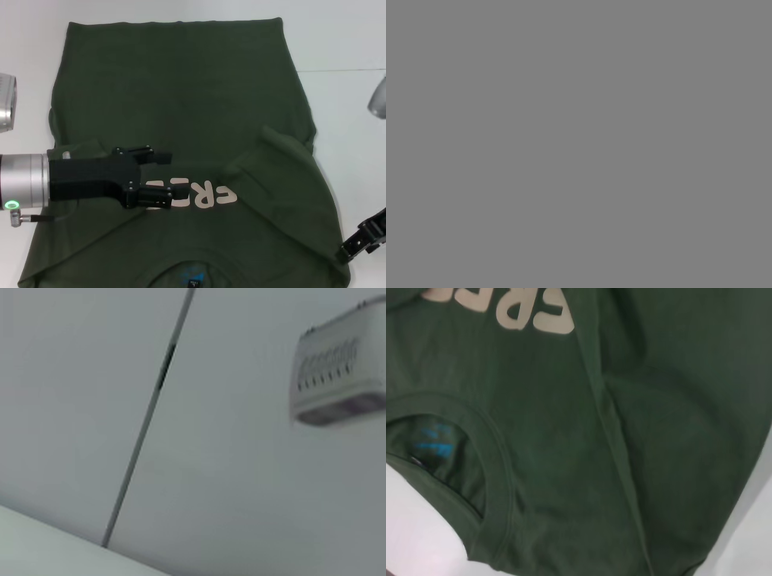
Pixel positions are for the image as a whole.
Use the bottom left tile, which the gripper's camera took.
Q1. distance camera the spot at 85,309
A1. Roughly 80 centimeters from the viewpoint.

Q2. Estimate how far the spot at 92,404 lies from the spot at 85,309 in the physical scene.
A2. Just about 9 centimeters.

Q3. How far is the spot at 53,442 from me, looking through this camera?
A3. About 83 centimeters from the camera.

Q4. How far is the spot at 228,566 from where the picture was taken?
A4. I'd estimate 81 centimeters.

